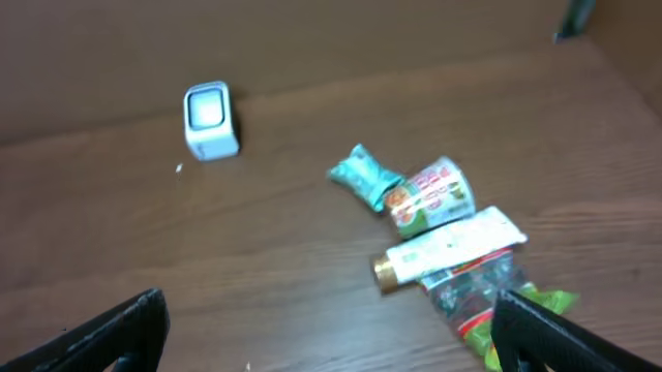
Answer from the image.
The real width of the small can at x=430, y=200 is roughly eleven centimetres.
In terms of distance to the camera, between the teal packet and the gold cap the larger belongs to the teal packet.
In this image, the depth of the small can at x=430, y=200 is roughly forty-six centimetres.
